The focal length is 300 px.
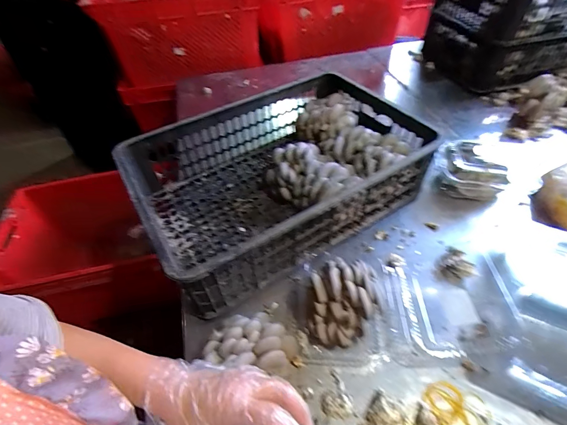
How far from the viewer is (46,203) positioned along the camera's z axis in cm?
111.8

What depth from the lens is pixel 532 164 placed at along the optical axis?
77.2 centimetres

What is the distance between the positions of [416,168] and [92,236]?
1179 mm

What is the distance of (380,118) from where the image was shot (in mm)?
738

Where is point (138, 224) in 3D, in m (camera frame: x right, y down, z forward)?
(-0.564, 0.046, 1.186)

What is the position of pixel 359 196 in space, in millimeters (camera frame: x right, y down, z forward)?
(151, -32, 606)

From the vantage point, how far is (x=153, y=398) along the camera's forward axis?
0.301 metres

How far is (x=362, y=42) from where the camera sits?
1393 millimetres

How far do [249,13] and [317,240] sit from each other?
99.0 centimetres

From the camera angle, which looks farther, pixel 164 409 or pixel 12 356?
pixel 164 409

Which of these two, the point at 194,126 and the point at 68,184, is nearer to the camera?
the point at 194,126

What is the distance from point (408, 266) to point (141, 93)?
123.0 cm

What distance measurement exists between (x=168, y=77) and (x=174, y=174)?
0.858m

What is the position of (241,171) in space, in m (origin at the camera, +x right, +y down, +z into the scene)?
(-0.111, -0.110, 0.816)

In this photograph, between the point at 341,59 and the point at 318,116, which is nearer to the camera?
the point at 318,116

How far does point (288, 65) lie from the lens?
119.0cm

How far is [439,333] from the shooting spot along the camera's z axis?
0.520 metres

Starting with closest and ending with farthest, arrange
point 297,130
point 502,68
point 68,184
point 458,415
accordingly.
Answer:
point 458,415
point 297,130
point 502,68
point 68,184

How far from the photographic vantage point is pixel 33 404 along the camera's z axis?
204 millimetres

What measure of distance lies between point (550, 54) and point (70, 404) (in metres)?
1.340

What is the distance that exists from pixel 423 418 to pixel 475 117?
0.859 m

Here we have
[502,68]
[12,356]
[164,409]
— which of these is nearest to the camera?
[12,356]

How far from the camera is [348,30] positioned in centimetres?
129.6
